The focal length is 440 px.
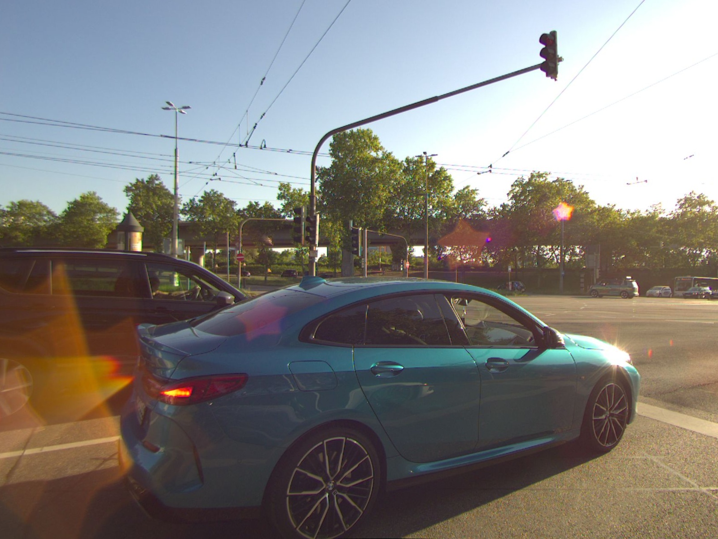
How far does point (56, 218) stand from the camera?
8301cm

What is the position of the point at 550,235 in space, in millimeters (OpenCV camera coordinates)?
(28715, -4831, 64501)

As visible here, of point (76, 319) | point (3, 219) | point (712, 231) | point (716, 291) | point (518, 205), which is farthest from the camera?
point (3, 219)

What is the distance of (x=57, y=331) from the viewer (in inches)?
182

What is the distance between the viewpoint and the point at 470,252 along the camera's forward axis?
73.2 m

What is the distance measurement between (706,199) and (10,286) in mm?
95804

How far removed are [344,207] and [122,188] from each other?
38.4m

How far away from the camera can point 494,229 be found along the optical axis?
72852 millimetres

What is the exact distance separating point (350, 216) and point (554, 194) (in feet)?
120

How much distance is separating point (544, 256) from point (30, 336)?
69.4m

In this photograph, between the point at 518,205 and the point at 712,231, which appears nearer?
the point at 518,205

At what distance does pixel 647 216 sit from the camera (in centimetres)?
6743

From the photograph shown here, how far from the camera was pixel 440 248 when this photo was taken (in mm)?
77791

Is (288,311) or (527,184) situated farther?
(527,184)

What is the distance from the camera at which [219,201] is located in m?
76.2

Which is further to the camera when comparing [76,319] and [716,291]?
[716,291]

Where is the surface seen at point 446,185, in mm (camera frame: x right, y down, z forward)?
(10404, -9497, 51860)

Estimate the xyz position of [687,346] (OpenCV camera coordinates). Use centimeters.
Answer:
(718, 163, 920)

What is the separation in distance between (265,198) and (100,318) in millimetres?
55084

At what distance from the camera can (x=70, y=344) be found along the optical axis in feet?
15.3

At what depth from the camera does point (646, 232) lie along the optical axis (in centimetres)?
6865

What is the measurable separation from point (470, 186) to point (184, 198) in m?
48.1

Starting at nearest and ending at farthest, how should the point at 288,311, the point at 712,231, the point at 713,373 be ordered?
the point at 288,311 → the point at 713,373 → the point at 712,231
